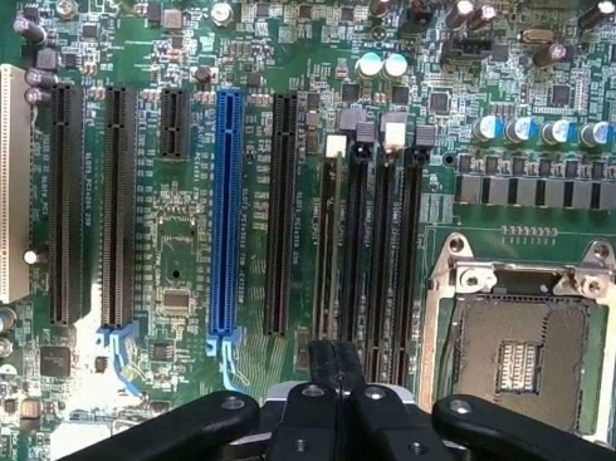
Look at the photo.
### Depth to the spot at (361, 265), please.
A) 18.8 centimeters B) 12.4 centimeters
A

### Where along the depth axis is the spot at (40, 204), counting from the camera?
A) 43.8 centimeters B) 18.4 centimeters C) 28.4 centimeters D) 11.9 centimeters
B

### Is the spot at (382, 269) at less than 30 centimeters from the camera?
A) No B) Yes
B

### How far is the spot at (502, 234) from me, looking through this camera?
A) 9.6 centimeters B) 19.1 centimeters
B

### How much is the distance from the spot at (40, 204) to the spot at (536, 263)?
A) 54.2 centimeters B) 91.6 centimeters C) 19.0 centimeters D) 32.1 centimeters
C

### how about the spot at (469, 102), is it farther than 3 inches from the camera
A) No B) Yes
B

